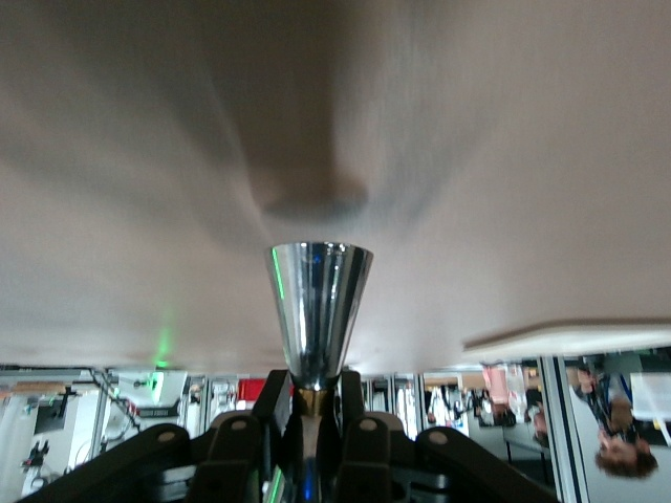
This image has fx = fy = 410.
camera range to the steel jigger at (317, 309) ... 5.1 in
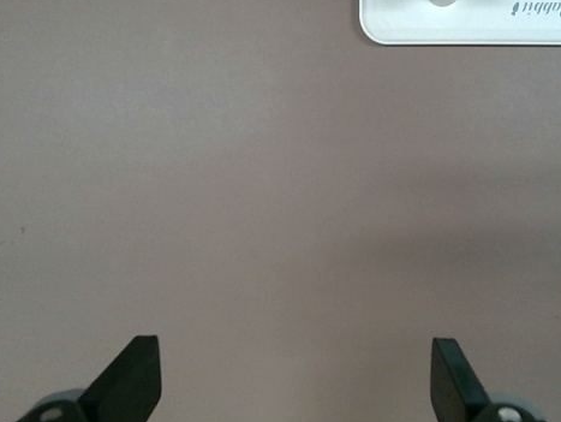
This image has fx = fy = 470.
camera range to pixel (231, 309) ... 25.0 in
